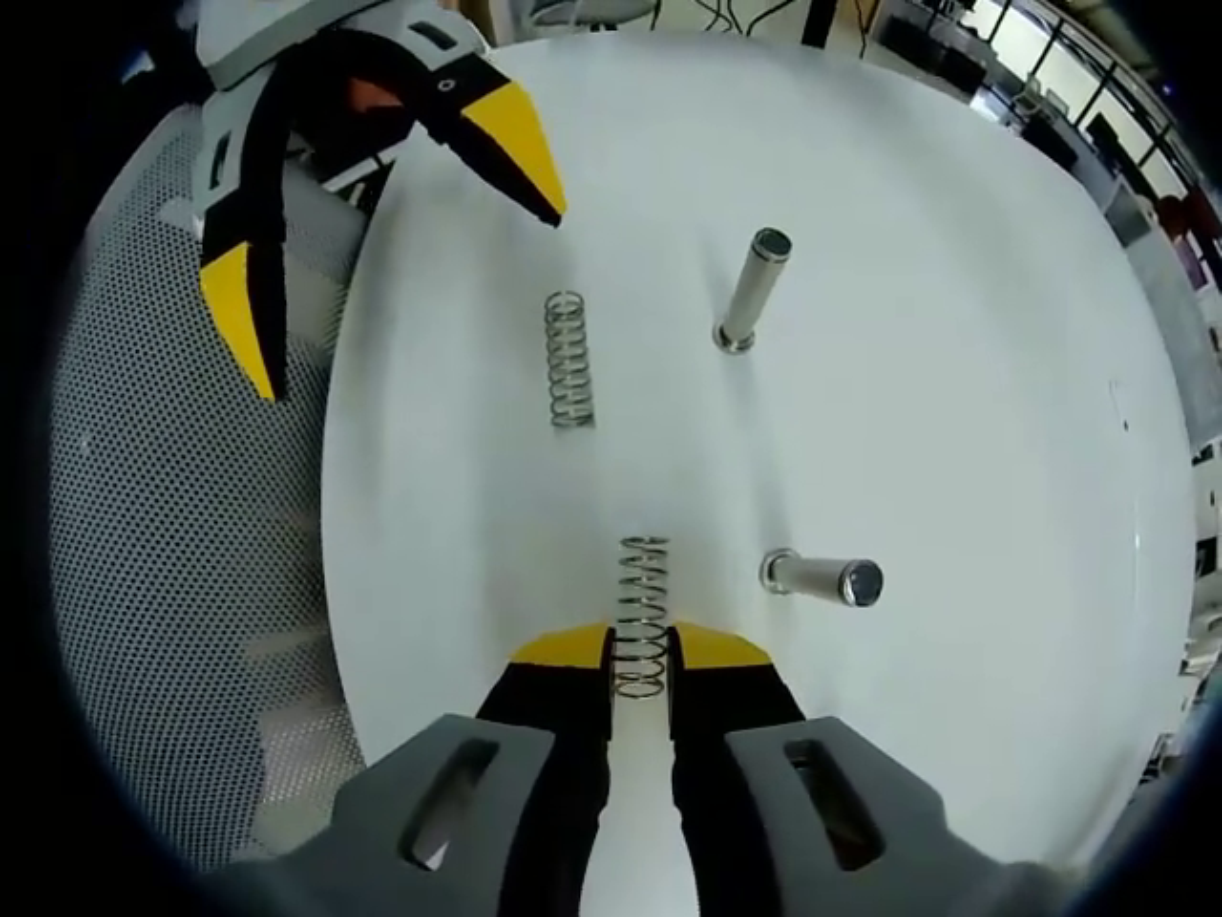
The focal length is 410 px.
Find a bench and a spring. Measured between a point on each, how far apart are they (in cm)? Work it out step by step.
Bench: at (936, 344), depth ~ 15.6 cm
Spring: at (644, 583), depth ~ 13.5 cm
Gap in the image plane ~ 18.0 cm
Depth gap = 15.6 - 13.5 = 2.1 cm
Total distance = sqrt(gap in the image plane**2 + depth gap**2) = sqrt(18.0**2 + 2.1**2) = 18.1 cm
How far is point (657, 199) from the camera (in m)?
0.175
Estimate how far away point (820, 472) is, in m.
0.143
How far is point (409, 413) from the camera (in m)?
0.151
